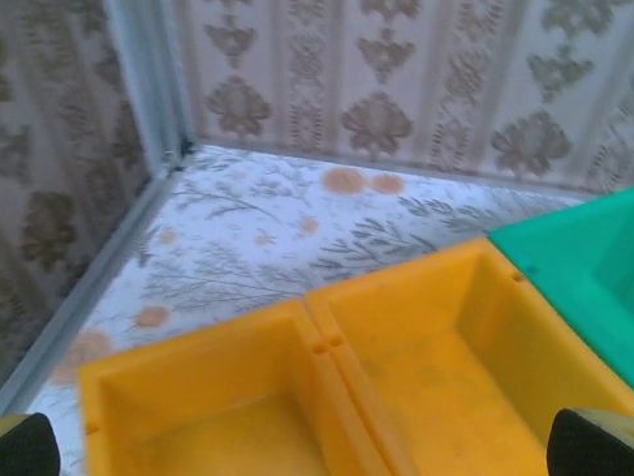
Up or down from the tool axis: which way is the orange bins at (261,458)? Move the gripper down.
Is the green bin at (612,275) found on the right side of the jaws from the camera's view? Yes
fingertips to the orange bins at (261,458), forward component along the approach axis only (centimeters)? Approx. 14.2 cm.
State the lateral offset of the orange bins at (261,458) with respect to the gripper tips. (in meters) For the orange bins at (261,458): 0.020 m left.
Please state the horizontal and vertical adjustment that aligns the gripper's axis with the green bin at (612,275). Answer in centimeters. The gripper should go 23.0 cm right and 10.3 cm down.
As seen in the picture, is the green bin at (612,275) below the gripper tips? No.
